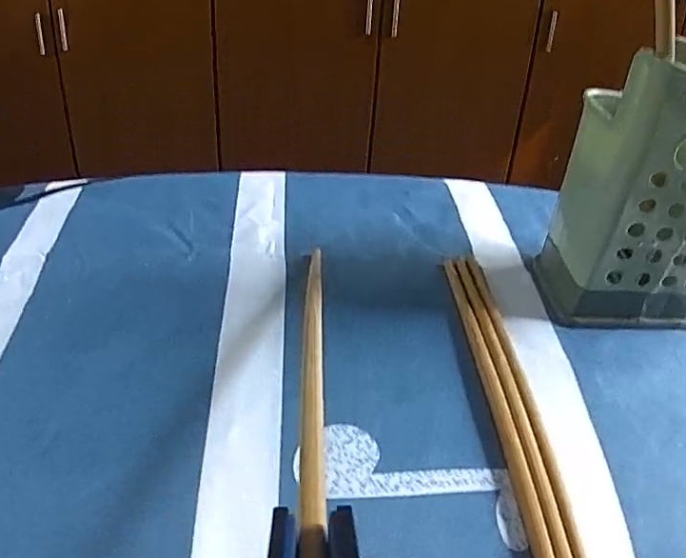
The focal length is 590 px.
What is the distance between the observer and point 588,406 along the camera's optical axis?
9.25 inches

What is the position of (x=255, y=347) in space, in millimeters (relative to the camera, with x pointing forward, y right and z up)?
(247, -37, -29)

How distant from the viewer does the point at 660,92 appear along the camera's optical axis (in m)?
0.196

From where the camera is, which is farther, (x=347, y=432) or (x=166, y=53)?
(x=166, y=53)

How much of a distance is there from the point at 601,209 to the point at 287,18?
3.758 feet

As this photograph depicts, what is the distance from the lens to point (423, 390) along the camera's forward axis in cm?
23.5

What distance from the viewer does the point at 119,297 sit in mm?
268

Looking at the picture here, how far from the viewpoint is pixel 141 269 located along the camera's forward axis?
28.5 centimetres

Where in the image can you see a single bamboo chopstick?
(312, 372)

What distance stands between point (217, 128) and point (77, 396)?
1246 millimetres

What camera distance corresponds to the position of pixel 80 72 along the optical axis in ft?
4.052

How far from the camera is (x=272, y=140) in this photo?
1411 mm

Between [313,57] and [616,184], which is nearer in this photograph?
[616,184]

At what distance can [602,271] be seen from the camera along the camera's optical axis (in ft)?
0.848

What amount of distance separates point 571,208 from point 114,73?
1254 millimetres

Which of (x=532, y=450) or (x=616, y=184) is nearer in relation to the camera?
(x=532, y=450)

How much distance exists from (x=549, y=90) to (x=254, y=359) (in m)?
1.354

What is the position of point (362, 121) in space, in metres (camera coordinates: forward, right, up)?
(1.396, 0.048, 0.387)
